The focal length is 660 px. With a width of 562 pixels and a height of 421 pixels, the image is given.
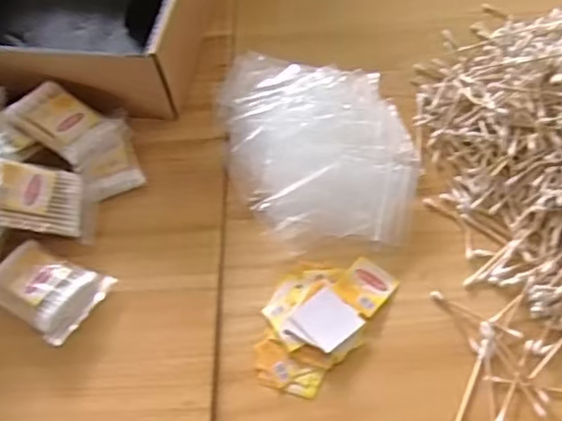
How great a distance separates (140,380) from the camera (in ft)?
1.618

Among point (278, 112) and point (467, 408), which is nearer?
point (467, 408)

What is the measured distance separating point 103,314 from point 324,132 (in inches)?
9.31

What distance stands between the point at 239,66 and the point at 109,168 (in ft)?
0.525

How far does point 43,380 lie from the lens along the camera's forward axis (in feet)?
1.630

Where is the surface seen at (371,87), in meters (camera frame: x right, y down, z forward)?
(0.084, -0.115, 0.607)

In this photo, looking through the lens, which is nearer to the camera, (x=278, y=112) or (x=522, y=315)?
(x=522, y=315)

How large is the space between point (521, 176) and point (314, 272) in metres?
0.189

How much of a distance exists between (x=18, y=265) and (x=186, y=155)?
172 mm

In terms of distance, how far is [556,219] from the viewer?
524 millimetres

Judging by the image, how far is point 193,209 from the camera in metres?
0.596

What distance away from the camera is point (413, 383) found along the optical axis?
1.568 ft

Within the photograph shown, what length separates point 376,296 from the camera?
0.512 m

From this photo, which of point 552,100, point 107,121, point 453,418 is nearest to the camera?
point 453,418

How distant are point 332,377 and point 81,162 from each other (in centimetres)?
27.8

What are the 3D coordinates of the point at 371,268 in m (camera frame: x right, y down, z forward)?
(0.073, 0.046, 0.527)

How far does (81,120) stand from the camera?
587mm

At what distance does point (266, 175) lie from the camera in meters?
0.569

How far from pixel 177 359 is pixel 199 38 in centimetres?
34.4

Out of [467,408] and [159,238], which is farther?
[159,238]

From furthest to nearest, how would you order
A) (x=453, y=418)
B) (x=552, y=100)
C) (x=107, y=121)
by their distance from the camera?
1. (x=107, y=121)
2. (x=552, y=100)
3. (x=453, y=418)

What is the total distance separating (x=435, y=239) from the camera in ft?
1.747

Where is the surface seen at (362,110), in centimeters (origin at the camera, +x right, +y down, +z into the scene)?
(7.2, -8.9, 58.1)
